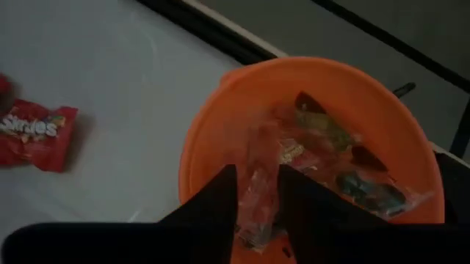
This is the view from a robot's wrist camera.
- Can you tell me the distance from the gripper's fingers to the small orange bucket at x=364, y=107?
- 10.2 centimetres
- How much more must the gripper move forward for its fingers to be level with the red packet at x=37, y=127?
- 10.6 centimetres
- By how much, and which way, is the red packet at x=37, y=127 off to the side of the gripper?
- 19.2 centimetres to the left
